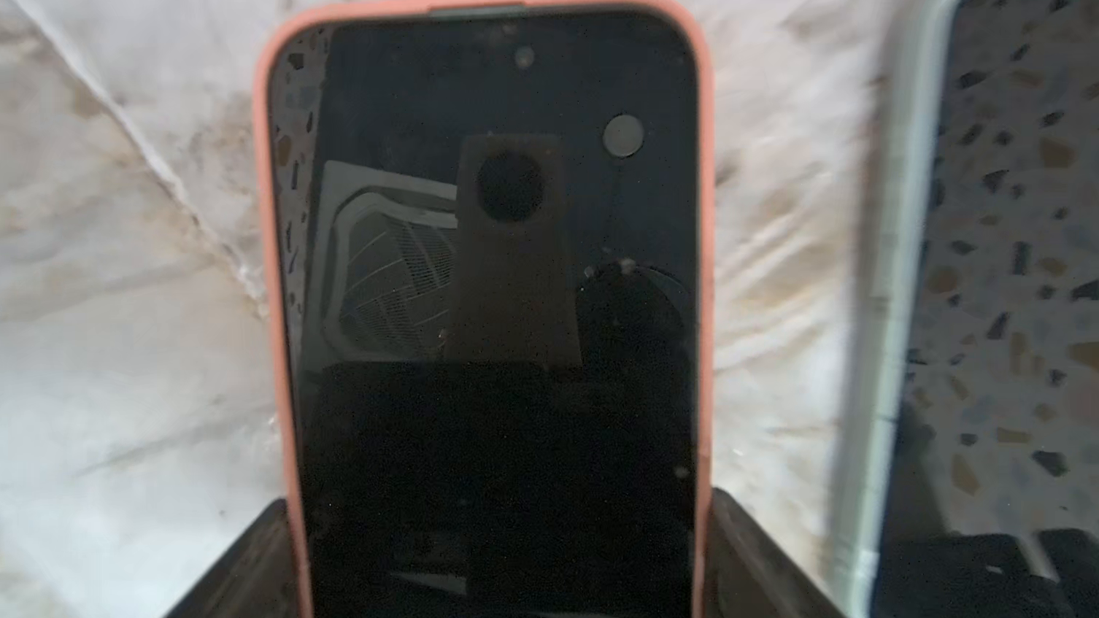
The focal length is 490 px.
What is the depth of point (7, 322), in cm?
11.0
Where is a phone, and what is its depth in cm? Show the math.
Pixel: (456, 353)
Edge pixels: (271, 329), (709, 323)
Apparent size = sqrt((709 - 271)^2 + (329 - 323)^2) = 438 px
True size: about 7.2 cm
Distance from the camera = focal length * true size / apparent size = 490 * 7.2 / 438 = 8.1 cm
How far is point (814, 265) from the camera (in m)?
0.118
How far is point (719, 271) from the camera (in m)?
0.117
